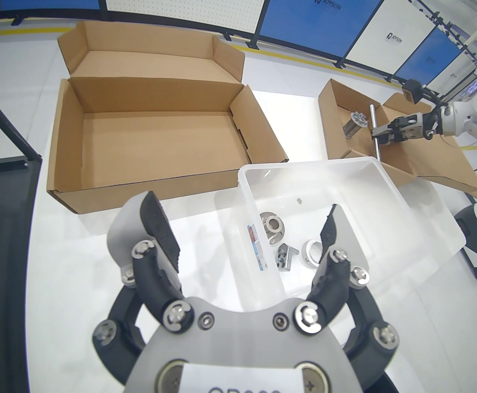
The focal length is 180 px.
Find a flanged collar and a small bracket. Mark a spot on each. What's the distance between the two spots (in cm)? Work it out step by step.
Flanged collar: at (271, 225), depth ≈ 30.3 cm
Small bracket: at (285, 256), depth ≈ 28.5 cm
Gap in the image plane ≈ 5.1 cm
Depth gap = 30.3 - 28.5 = 1.8 cm
Total distance = √(gap in the image plane² + depth gap²) = √(5.1² + 1.8²) = 5.4 cm
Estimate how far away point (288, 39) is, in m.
1.785
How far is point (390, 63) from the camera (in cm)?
228.0
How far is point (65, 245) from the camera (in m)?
0.224
